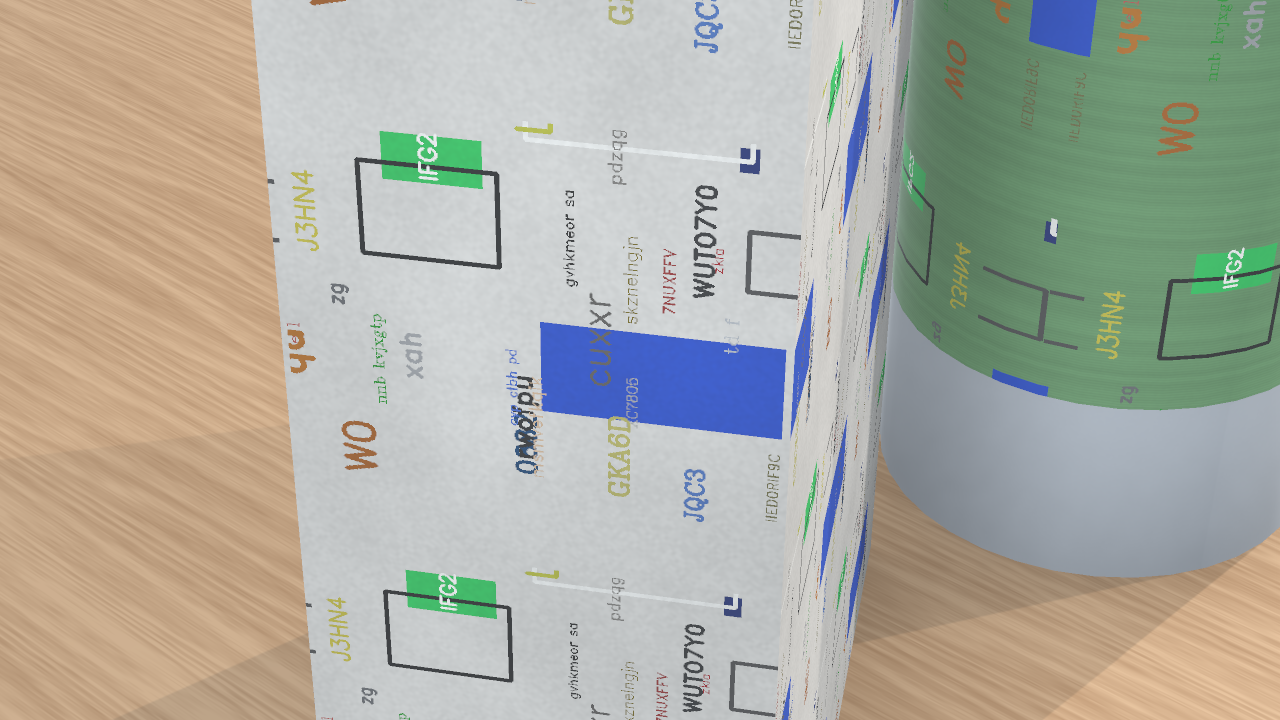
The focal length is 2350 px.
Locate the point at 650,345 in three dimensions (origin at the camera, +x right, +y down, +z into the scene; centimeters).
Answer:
(0.1, -0.2, 26.4)

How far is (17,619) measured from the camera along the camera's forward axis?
44.8cm

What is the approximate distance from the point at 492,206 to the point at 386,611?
6.2 cm

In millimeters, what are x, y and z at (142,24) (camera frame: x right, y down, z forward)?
(-141, -95, 666)

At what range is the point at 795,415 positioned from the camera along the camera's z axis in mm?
270

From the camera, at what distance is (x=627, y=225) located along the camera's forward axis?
256mm

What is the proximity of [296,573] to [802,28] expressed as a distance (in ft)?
0.816

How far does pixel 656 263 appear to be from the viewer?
0.845ft

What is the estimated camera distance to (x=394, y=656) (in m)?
0.297

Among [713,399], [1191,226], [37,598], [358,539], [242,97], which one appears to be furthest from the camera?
[242,97]

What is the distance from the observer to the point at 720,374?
0.264m

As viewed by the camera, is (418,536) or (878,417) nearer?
(418,536)

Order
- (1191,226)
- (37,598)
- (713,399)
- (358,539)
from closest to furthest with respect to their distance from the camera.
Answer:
(713,399)
(358,539)
(1191,226)
(37,598)

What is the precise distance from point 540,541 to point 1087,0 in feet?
0.550

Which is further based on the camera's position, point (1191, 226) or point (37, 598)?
point (37, 598)

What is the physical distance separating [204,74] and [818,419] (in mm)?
375

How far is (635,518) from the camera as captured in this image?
27.7cm

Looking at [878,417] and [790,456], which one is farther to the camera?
[878,417]

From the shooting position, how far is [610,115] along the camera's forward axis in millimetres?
249

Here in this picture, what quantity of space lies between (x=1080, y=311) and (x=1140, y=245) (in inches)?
0.70

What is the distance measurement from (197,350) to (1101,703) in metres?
0.217

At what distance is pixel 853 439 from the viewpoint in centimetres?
37.7

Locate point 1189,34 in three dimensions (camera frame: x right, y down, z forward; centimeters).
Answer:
(9.3, -5.5, 39.7)
